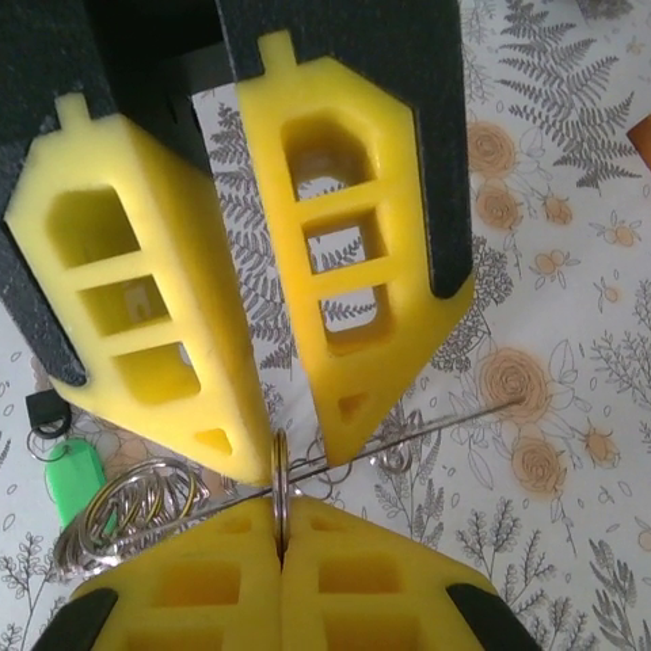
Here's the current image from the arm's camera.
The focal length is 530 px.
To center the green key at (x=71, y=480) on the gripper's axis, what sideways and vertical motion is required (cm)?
Left: 8.7 cm, down: 8.5 cm

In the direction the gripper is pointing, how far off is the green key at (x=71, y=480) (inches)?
4.3 in

